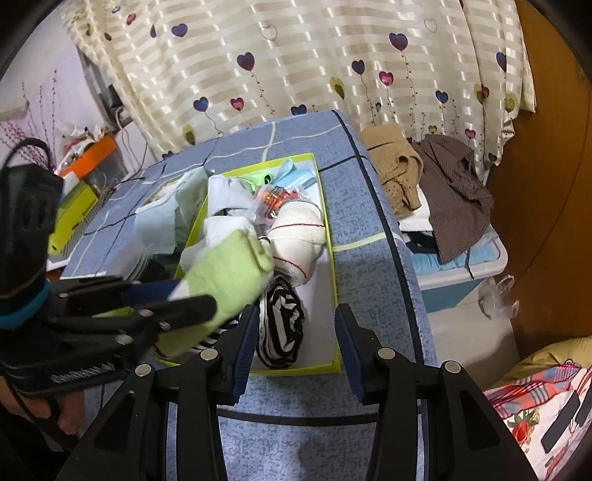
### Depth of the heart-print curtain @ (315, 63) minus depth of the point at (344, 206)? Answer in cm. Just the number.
22.2

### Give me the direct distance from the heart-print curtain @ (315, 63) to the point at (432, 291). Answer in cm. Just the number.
73.7

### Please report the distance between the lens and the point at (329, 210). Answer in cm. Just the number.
26.2

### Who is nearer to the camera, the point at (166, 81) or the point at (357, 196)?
point at (357, 196)

